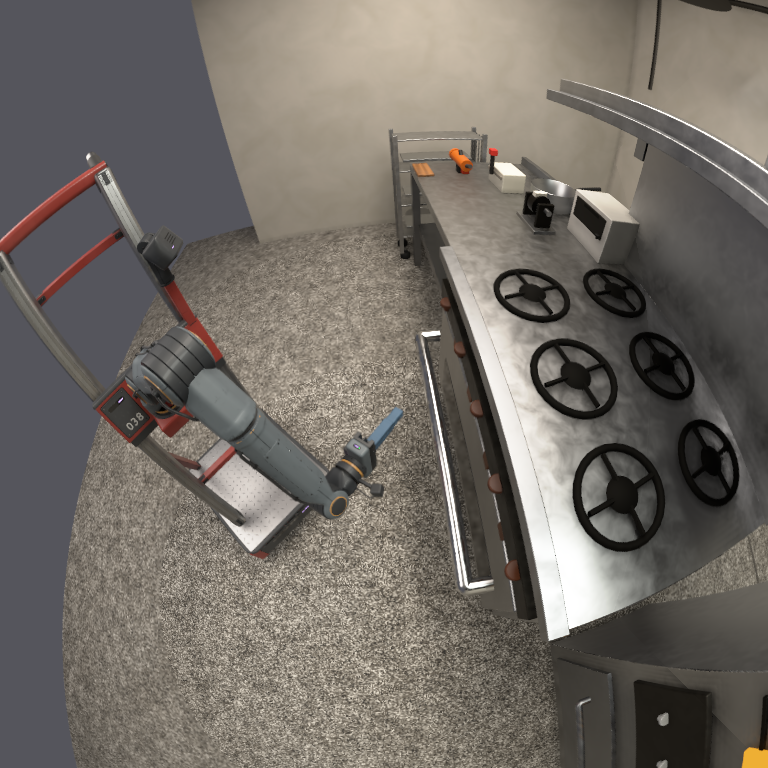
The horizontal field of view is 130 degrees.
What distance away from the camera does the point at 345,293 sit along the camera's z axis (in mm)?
2466

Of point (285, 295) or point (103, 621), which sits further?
point (285, 295)

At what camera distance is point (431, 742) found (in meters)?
0.846

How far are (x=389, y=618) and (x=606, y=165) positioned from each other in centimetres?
418.2

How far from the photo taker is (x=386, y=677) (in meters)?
1.061

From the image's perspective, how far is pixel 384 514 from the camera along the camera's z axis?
151.4 cm

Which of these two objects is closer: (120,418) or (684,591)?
(120,418)

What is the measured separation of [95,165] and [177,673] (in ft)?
6.927

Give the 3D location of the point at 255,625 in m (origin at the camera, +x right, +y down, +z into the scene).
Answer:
(-0.594, 1.117, 1.212)

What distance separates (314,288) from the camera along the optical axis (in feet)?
8.332

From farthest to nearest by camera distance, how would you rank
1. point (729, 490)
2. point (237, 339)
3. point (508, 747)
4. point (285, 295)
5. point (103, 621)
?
point (285, 295) > point (237, 339) > point (103, 621) > point (508, 747) > point (729, 490)

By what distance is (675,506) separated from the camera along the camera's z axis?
1.986ft

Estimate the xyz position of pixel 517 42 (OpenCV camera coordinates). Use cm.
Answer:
(108.4, -277.4, 158.6)

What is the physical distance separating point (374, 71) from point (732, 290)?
2749 mm

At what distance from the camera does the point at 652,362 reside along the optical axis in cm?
86.9

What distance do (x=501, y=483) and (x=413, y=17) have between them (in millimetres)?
3096

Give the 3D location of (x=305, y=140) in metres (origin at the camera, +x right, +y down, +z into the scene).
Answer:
(-0.666, -2.067, 2.310)

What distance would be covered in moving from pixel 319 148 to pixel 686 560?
3354mm

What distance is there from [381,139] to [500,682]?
367.5 cm

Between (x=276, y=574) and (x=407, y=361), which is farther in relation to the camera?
(x=407, y=361)

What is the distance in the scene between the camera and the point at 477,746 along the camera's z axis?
806 mm

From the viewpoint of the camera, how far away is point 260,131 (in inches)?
85.50

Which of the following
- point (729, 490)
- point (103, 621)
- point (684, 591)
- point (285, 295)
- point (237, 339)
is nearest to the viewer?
point (729, 490)
